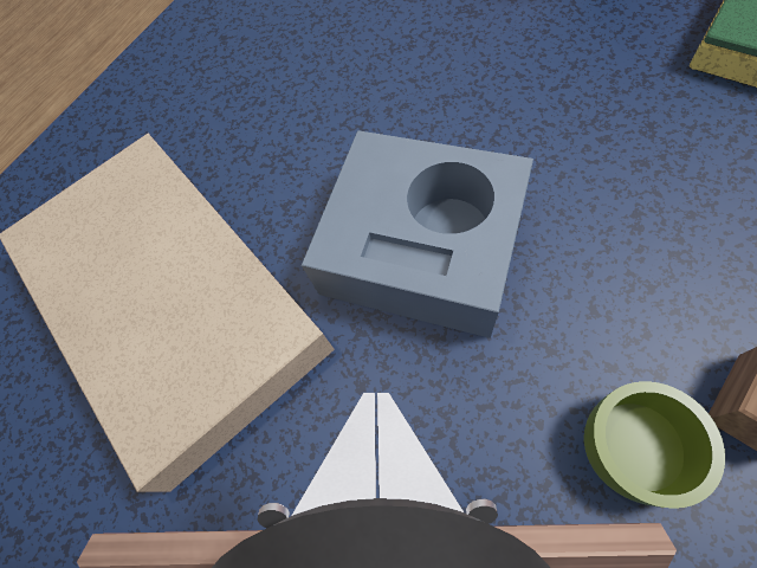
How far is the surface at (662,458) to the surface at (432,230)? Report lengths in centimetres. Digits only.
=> 16.4
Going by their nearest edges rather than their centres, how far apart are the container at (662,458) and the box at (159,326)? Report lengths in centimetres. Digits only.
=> 13.2
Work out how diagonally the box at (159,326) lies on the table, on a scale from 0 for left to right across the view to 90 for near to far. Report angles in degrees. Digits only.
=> 49
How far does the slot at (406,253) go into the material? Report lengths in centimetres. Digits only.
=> 0.6
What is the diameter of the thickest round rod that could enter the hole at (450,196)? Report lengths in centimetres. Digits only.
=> 4.6
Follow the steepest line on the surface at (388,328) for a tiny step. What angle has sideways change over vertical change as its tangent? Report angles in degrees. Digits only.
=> 90
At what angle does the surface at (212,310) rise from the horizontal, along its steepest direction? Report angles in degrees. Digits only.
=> 0
